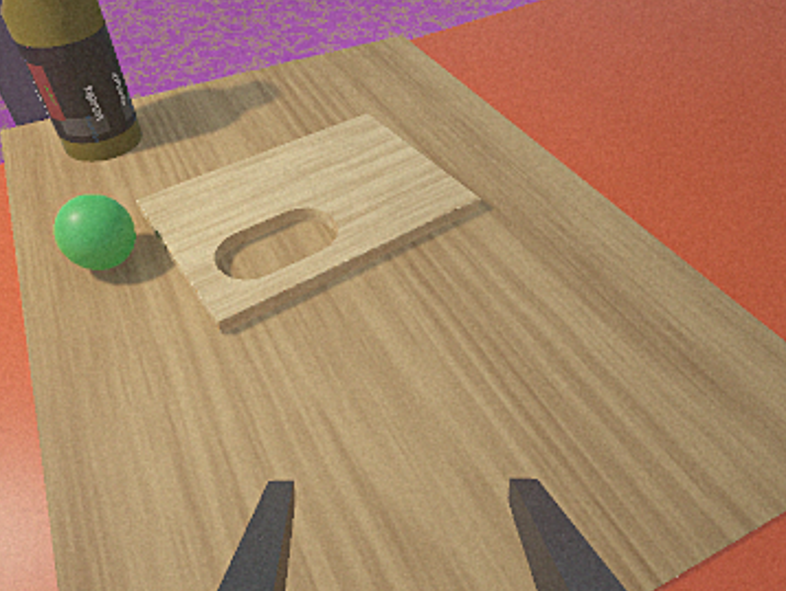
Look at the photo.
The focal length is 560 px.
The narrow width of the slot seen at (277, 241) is 4.3 cm.
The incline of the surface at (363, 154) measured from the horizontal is 0 degrees.
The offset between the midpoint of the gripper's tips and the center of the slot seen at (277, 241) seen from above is 20.4 cm.
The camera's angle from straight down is 43 degrees.
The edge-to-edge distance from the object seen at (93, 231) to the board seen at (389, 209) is 1.2 cm.
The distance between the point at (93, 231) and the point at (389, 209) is 16.9 cm.
